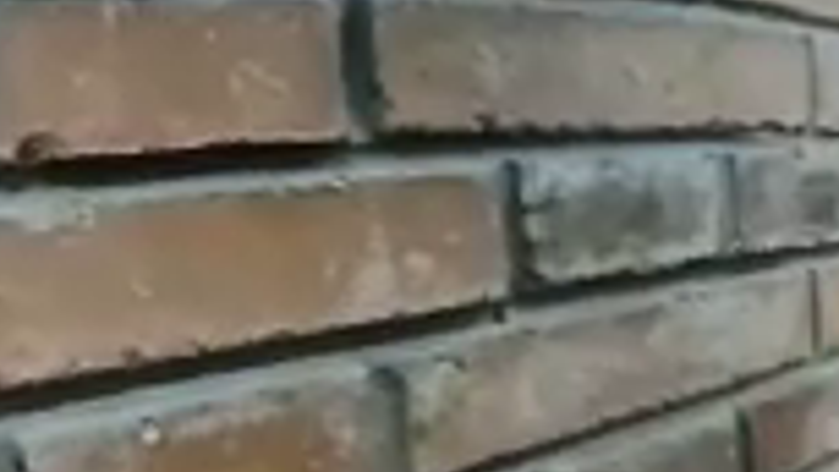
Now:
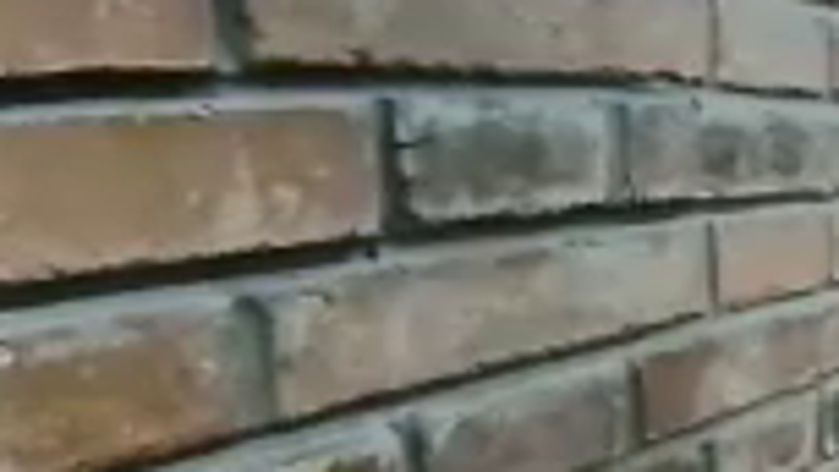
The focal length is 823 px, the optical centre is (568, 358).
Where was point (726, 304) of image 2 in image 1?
[827, 349]
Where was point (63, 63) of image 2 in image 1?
[200, 137]
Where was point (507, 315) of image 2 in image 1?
[625, 372]
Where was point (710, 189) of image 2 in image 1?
[812, 236]
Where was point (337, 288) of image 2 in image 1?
[467, 353]
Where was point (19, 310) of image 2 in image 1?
[163, 386]
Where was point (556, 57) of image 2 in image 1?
[668, 113]
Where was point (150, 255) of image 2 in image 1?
[290, 327]
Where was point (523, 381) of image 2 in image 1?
[640, 435]
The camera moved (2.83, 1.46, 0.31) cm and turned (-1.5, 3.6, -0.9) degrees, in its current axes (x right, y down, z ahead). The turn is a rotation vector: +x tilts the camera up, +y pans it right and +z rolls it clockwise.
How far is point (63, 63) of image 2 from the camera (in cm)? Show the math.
In image 1: (200, 137)
Lens distortion: too large to triangulate
Depth by eye ~ 21.3 cm
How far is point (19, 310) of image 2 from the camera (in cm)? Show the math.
In image 1: (163, 386)
Lens distortion: too large to triangulate
Depth by eye ~ 21.6 cm
